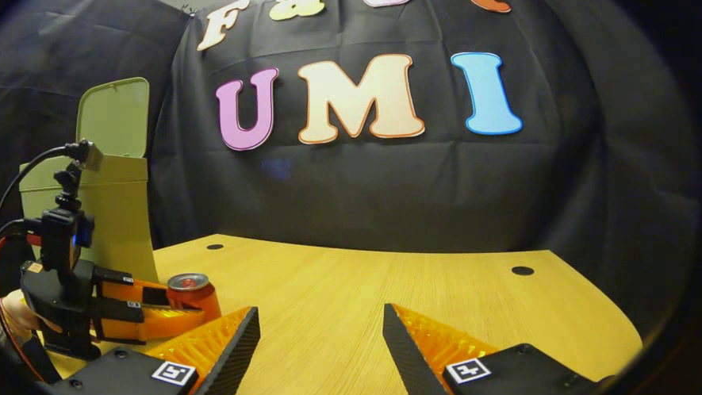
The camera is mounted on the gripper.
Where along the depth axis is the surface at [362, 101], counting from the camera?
approx. 67.8 centimeters
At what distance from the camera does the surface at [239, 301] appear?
approx. 39.8 centimeters
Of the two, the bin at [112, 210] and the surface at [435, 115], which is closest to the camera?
the bin at [112, 210]
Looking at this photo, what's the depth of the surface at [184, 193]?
approx. 99.7 centimeters
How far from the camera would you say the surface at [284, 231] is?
approx. 83.9 centimeters
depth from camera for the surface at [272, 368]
approx. 22.1 centimeters
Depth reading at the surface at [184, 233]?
approx. 104.2 centimeters
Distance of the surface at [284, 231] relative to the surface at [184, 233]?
approx. 63.9 centimeters
